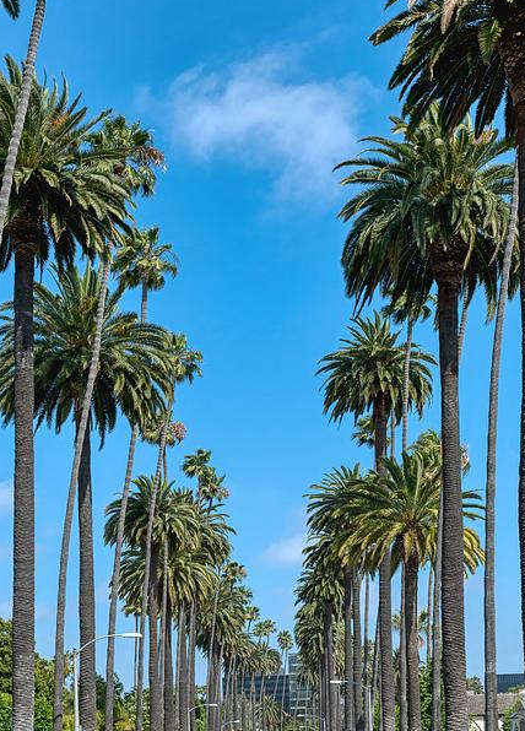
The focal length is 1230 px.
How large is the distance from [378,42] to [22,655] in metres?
20.1

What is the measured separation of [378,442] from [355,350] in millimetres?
5196

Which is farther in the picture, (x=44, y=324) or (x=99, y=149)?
(x=44, y=324)

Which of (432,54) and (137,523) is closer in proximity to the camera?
(432,54)

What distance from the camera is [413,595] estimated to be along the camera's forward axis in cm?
5687

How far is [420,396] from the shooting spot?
64.2 meters

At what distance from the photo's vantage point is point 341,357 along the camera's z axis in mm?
64498

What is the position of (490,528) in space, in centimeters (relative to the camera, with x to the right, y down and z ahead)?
(666, 475, 3606)

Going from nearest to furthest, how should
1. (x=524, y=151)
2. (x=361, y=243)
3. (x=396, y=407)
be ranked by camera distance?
1. (x=524, y=151)
2. (x=361, y=243)
3. (x=396, y=407)

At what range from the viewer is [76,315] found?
47.6 meters

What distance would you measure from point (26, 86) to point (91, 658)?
24.9 m

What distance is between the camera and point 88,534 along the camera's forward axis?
47146 millimetres

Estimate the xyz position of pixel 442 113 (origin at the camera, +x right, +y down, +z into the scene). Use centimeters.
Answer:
(500, -701, 3403)

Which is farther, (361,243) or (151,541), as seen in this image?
(151,541)

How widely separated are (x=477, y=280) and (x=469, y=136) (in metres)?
5.23

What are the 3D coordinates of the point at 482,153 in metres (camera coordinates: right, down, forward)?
(7.53, -7.24, 41.90)

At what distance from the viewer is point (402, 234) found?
41548mm

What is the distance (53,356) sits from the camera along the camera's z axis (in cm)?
4709

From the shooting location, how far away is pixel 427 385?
210 feet

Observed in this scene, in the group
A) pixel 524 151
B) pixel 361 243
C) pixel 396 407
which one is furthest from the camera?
pixel 396 407

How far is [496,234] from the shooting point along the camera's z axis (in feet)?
133

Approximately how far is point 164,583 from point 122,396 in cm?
2317

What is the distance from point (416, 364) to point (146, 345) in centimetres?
1884
